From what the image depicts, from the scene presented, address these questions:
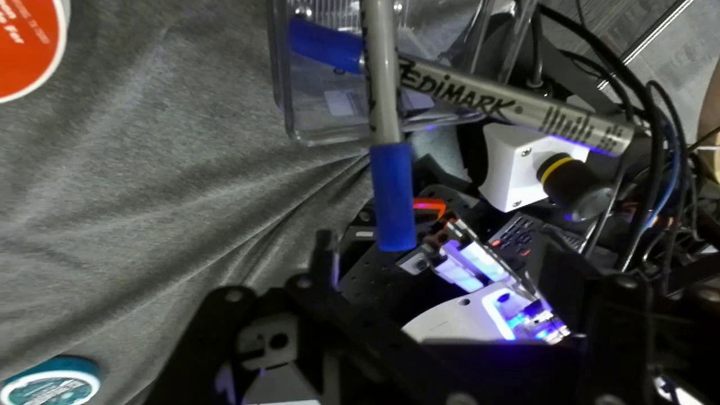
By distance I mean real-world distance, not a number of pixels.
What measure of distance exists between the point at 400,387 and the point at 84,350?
0.402m

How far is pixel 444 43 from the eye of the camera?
0.888 feet

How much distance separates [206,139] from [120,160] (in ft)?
0.175

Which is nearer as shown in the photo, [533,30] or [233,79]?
[233,79]

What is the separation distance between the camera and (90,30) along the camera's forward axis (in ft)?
0.668

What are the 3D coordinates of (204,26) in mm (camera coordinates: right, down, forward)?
(-83, -95, 219)

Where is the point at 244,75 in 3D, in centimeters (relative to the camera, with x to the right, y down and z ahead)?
(-6.8, -7.7, 24.5)

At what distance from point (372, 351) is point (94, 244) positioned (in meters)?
0.284

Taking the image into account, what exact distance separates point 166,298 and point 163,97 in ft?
0.631

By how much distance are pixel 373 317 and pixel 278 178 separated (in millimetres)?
226

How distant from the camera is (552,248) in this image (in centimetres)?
14.6

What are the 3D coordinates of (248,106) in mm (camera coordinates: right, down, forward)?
(-70, -62, 259)

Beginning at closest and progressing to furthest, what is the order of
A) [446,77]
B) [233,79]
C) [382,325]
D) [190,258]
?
[382,325], [446,77], [233,79], [190,258]

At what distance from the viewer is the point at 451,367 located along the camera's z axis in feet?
0.280

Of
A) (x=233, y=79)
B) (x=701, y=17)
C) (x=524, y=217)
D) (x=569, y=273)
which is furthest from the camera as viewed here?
(x=701, y=17)

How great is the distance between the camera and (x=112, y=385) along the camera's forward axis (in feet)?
1.362

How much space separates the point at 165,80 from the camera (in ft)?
0.761

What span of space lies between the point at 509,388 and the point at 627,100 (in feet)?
1.263

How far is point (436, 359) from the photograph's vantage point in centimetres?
8.0

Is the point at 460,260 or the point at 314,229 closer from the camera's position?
the point at 314,229

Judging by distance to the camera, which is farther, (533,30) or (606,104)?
(606,104)

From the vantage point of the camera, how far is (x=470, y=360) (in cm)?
9.0

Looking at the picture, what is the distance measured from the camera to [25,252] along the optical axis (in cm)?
28.1
